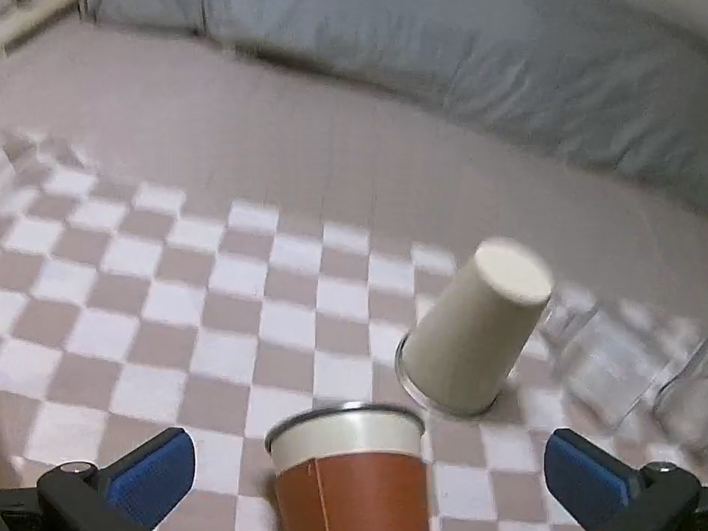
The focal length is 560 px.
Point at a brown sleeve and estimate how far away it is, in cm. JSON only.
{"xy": [349, 502], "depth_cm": 23.1}
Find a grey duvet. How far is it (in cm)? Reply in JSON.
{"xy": [432, 6], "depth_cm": 90.9}
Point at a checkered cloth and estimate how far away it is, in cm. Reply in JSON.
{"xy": [120, 310], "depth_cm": 34.2}
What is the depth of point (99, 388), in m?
0.298
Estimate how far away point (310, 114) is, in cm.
79.2
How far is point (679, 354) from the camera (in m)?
0.529
